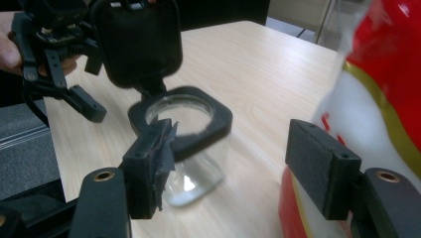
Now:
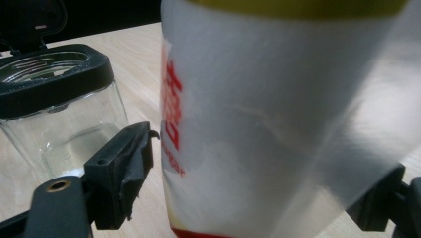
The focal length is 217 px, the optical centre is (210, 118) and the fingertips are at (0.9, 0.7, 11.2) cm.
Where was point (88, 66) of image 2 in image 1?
[222, 122]
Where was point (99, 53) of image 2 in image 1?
[222, 105]
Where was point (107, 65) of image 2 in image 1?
[231, 118]
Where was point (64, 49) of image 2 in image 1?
[182, 91]
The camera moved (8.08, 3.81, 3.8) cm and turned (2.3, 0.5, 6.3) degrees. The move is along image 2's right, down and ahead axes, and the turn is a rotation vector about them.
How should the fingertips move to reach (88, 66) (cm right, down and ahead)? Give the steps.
In image 1: (222, 122)
Lens distortion: small
Corrected for the turn = (222, 122) rotated by (-2.3, -0.5, -6.3) degrees = (221, 129)
Parallax in x = 221 - 88 = 133 px
Pixels from centre = 221 - 210 = 11 px
Depth = (focal length * move right - pixels from centre * move ahead) / parallax = (217 * 8.08 - 11 * 3.8) / 133 = (1753.36 - 41.8) / 133 = 1711.56 / 133 = 12.9 cm
Right of the camera = (x - centre x) * depth / focal length = (88 - 210) * 12.9 / 217 = -7.3 cm
Down from the camera = (y - centre y) * depth / focal length = (66 - 118) * 12.9 / 217 = -3.1 cm
From the fingertips = (right, down, depth) - fingertips = (-7.3, -3.1, 12.9) - (0.9, 0.7, 11.2) = (-8.2, -3.8, 1.7) cm
Between the fingers? no
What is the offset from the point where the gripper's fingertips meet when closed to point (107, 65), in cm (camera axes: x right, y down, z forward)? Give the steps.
In image 1: (231, 118)
Lens distortion: small
Corrected for the turn = (231, 118) rotated by (-2.3, -0.5, -6.3) degrees = (229, 124)
Parallax in x = 229 - 107 = 122 px
Pixels from centre = 229 - 210 = 19 px
Depth = (focal length * move right - pixels from centre * move ahead) / parallax = (217 * 8.08 - 19 * 3.8) / 122 = (1753.36 - 72.2) / 122 = 1681.16 / 122 = 13.8 cm
Right of the camera = (x - centre x) * depth / focal length = (107 - 210) * 13.8 / 217 = -6.6 cm
Down from the camera = (y - centre y) * depth / focal length = (65 - 118) * 13.8 / 217 = -3.4 cm
From the fingertips = (right, down, depth) - fingertips = (-6.6, -3.4, 13.8) - (0.9, 0.7, 11.2) = (-7.5, -4.1, 2.6) cm
Between the fingers? no
